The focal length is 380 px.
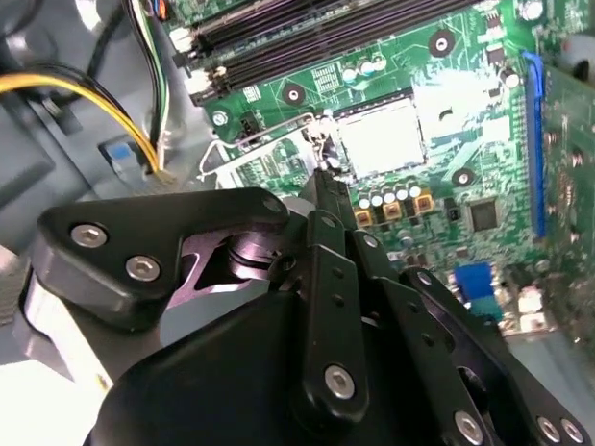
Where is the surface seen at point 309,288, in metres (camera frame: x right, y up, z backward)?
(0.003, -0.015, -0.086)

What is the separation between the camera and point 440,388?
74 millimetres

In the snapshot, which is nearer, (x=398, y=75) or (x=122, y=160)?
(x=398, y=75)

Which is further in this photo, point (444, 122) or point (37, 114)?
point (37, 114)

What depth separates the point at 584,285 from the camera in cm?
17.9

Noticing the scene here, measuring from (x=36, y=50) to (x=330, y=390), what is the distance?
0.807 feet

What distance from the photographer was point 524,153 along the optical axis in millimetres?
203

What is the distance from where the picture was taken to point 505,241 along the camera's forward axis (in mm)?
237

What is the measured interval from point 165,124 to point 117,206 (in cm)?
15.6

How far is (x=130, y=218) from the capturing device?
0.082 metres

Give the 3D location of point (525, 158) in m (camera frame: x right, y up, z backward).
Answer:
(0.123, 0.035, -0.204)

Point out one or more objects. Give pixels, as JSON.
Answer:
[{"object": "yellow cable", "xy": [48, 83]}]

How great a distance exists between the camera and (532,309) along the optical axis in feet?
0.761

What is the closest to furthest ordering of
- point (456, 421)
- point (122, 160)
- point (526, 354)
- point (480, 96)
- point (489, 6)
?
point (456, 421) < point (489, 6) < point (480, 96) < point (526, 354) < point (122, 160)

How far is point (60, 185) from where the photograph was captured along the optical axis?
0.238 meters

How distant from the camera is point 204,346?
0.067 metres

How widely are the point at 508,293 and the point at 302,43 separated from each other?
20.1cm
